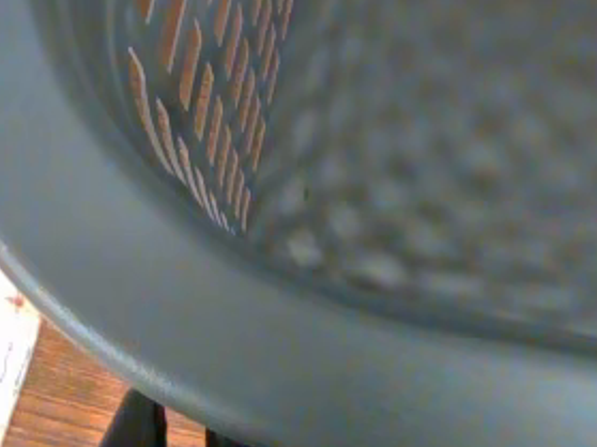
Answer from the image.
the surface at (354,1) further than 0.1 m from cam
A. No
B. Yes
B
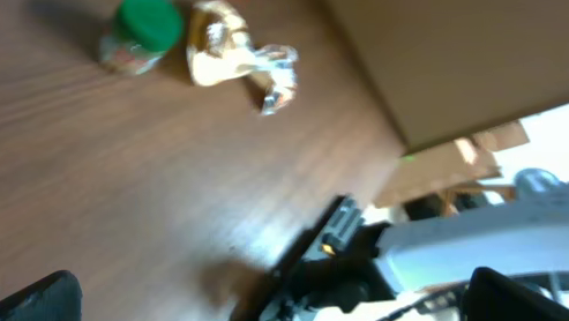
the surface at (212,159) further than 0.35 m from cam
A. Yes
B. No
A
